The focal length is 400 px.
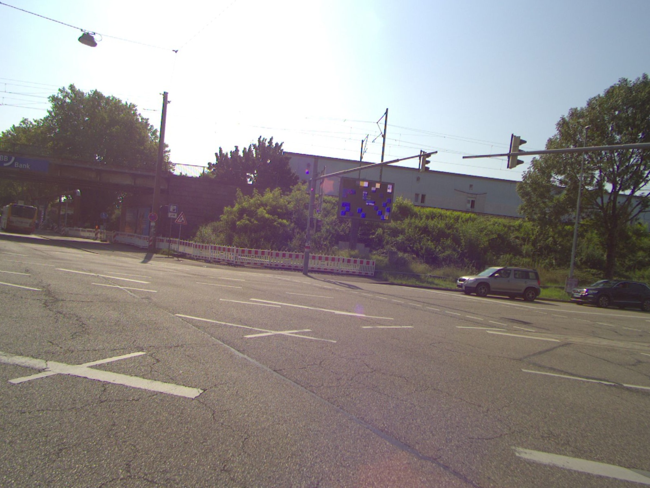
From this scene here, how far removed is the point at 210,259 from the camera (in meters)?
25.3

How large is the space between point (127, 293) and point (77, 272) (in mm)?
4031

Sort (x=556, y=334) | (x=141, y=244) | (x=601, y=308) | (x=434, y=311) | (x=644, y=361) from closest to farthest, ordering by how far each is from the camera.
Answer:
(x=644, y=361)
(x=556, y=334)
(x=434, y=311)
(x=601, y=308)
(x=141, y=244)

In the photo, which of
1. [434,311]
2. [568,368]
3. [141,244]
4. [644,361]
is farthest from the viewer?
[141,244]

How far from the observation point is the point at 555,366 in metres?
6.76

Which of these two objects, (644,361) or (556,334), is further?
(556,334)

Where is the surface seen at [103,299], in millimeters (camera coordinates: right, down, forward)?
(-4280, 1045, 7746)

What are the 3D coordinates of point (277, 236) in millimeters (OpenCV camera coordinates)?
(-3338, -522, 28485)

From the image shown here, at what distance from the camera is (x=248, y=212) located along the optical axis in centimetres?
3043

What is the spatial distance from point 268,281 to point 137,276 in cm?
513

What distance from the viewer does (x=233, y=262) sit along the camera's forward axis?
24.2 m

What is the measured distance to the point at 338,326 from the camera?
8.24 meters

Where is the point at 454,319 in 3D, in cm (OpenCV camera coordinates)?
(359, 202, 1100)

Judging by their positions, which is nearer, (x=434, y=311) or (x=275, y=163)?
(x=434, y=311)

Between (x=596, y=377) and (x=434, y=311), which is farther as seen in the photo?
(x=434, y=311)

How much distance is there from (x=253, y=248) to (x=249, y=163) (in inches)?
1146

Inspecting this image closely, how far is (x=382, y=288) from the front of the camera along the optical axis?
18758mm

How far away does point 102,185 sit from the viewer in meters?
36.9

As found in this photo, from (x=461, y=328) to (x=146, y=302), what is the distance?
7.22 meters

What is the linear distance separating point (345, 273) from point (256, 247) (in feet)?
21.5

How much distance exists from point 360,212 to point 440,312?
56.4 feet

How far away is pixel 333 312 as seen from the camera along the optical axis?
9987mm

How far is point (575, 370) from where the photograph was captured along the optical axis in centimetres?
674
